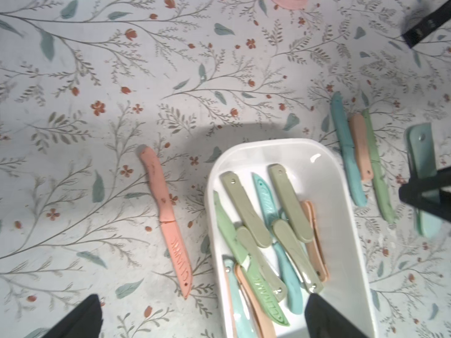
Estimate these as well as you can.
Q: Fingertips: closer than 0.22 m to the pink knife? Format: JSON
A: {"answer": true}
